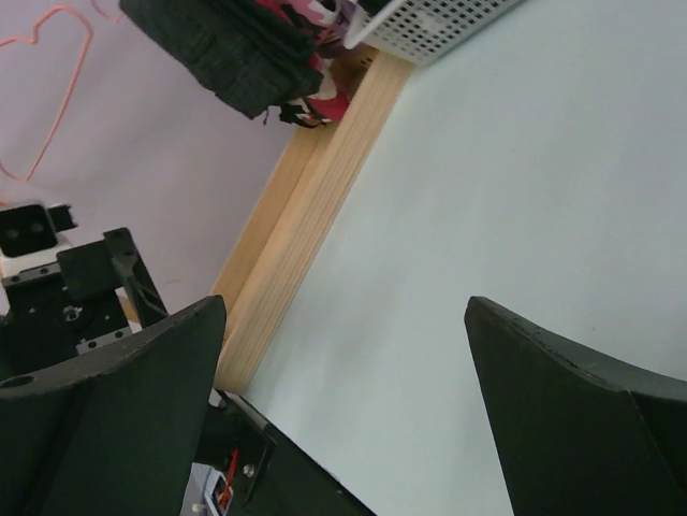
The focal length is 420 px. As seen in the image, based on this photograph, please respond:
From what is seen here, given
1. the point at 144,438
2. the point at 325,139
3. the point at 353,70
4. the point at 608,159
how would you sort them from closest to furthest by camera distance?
the point at 144,438 → the point at 608,159 → the point at 353,70 → the point at 325,139

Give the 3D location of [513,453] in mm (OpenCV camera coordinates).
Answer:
(44, 51, 111)

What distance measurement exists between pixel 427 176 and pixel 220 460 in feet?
1.340

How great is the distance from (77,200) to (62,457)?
2.602ft

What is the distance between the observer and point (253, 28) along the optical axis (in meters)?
0.500

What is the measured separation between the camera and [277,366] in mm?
540

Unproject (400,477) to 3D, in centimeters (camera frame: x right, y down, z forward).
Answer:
(3.8, 15.5, 29.8)

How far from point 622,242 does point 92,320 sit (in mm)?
377

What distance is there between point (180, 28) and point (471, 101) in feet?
1.189

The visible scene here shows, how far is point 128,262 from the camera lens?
0.339m

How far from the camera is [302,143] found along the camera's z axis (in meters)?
0.775

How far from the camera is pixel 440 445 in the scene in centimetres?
28.3

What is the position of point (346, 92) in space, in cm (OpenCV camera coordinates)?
(-0.3, -26.9, 67.1)

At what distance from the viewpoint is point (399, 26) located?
47.5cm

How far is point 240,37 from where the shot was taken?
1.611ft

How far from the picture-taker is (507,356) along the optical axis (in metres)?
0.115

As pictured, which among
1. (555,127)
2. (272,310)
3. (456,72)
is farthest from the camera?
(272,310)

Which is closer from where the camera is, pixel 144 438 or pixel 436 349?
pixel 144 438

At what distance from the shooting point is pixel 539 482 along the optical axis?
9.6 centimetres

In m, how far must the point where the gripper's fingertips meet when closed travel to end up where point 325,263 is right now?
0.403

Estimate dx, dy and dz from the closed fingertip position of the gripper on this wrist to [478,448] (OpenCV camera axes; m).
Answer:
(0.082, 0.099, 0.109)

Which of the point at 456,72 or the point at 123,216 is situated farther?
the point at 123,216

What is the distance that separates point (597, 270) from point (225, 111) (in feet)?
2.545

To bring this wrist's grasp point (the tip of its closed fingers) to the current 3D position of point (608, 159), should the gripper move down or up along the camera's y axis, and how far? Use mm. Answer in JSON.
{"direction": "up", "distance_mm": 82}

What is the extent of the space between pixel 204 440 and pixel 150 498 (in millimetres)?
429

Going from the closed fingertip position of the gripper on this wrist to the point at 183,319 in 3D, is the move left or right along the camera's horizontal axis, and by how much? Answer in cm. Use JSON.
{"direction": "left", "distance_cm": 4.6}

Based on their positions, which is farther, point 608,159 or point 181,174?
point 181,174
